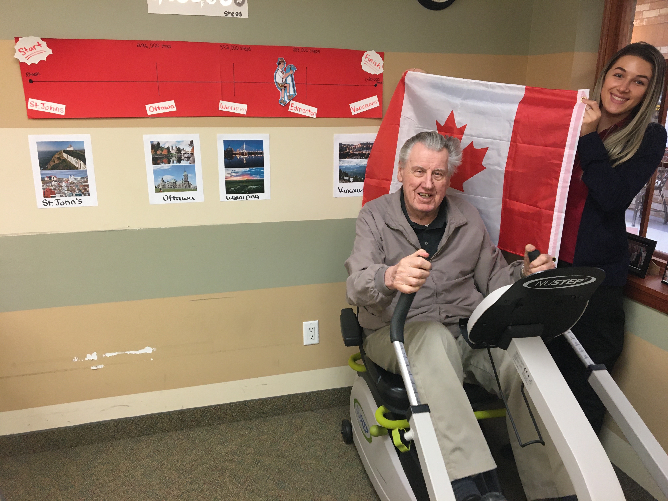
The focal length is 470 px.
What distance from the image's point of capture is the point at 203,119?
6.52 ft

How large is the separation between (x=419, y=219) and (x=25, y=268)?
1619 millimetres

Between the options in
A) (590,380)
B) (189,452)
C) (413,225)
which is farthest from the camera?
(189,452)

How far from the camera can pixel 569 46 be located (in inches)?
80.7

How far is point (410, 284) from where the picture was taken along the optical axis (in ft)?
4.41

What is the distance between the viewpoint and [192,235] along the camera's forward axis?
2088 mm

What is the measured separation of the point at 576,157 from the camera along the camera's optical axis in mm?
1757

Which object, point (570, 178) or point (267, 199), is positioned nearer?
point (570, 178)

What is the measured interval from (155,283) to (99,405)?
633mm

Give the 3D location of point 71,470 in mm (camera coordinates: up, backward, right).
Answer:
(-949, -2045, -1131)

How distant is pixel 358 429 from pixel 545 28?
77.8 inches

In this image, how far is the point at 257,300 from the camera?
2.24m

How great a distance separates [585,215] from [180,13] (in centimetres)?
173

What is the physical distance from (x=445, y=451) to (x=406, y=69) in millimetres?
1605

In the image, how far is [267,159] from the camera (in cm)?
209

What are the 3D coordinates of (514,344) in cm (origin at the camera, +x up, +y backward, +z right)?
(-27, -135, 51)

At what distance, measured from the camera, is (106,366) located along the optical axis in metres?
2.13

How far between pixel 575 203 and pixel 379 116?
0.91 m

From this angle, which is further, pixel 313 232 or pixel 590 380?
pixel 313 232

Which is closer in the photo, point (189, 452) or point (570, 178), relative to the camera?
point (570, 178)

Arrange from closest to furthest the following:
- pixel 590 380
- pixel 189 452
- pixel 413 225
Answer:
pixel 590 380 → pixel 413 225 → pixel 189 452

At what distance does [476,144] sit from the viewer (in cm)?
189

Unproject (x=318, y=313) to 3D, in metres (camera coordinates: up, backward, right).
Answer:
(-0.31, -2.34, -0.08)
